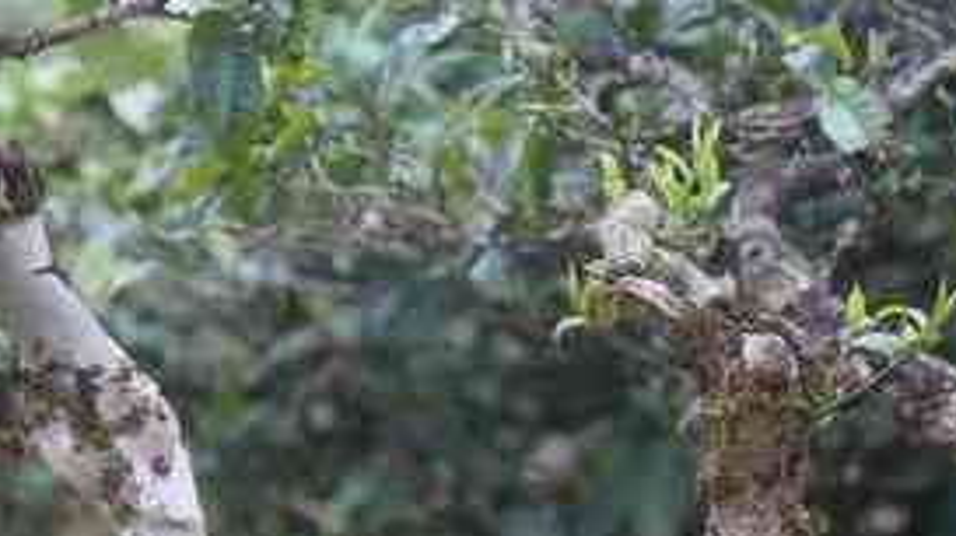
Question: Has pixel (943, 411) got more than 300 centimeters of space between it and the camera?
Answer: no

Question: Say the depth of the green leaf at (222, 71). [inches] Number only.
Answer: 72.0

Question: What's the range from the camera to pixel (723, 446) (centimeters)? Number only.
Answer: 167.2

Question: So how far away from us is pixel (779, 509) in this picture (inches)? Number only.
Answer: 66.4

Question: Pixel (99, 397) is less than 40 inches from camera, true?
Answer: no

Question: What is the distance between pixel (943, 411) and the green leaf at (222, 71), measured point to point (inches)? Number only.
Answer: 15.3

